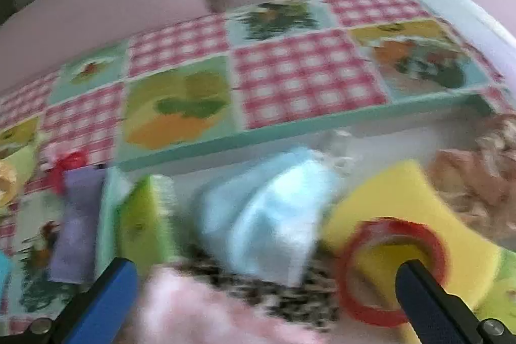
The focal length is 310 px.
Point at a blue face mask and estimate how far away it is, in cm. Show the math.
Position in the image: (269, 212)
Endpoints: (207, 184), (319, 231)
Apparent size = √((319 - 207)² + (231 - 184)²) = 121 px
Real size ≈ 6.6 cm
Distance = focal length · real size / apparent size = 310 · 6.6 / 121 = 16.9 cm
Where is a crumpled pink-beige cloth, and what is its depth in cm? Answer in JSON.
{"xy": [486, 177], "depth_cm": 15.6}
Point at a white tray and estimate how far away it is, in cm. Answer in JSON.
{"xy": [309, 127], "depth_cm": 21.0}
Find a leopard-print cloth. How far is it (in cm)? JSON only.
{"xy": [259, 288], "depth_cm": 15.4}
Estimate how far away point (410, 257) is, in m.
0.145
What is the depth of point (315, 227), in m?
0.168
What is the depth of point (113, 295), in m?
0.086
